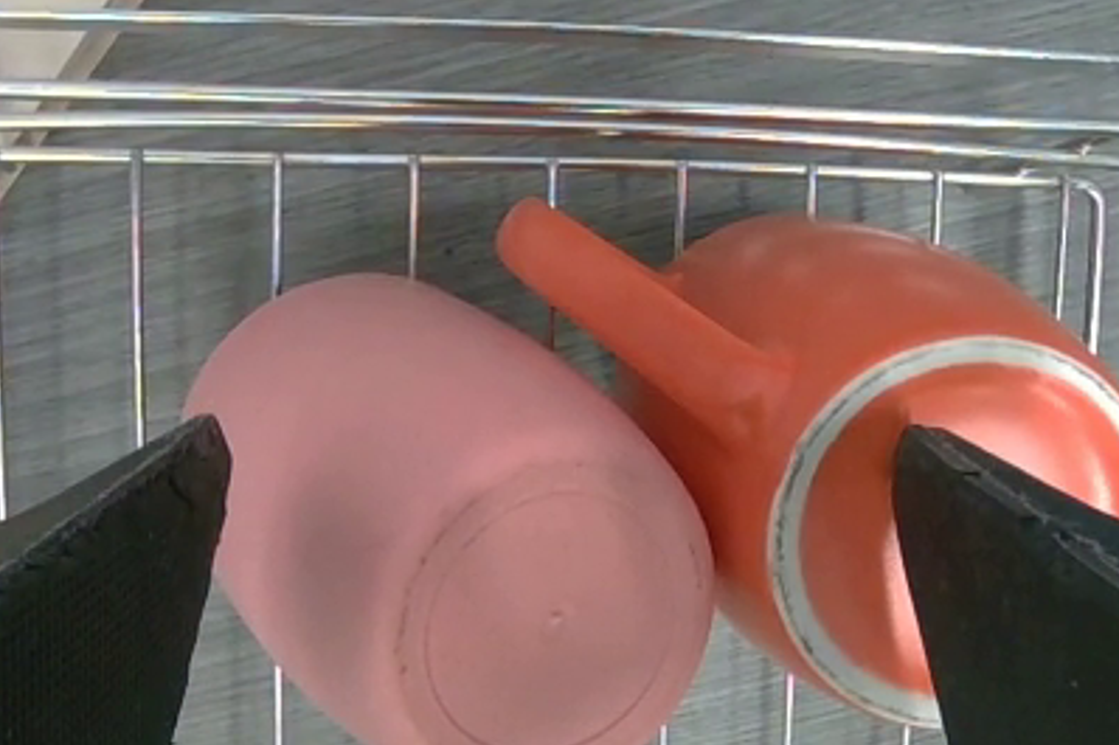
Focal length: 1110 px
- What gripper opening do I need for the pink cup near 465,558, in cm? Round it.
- Approximately 6 centimeters
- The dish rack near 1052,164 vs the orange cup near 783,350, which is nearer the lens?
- The orange cup
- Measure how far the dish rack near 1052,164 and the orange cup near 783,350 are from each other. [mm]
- Approximately 148 millimeters
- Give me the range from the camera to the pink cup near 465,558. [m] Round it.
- Approximately 0.14 meters
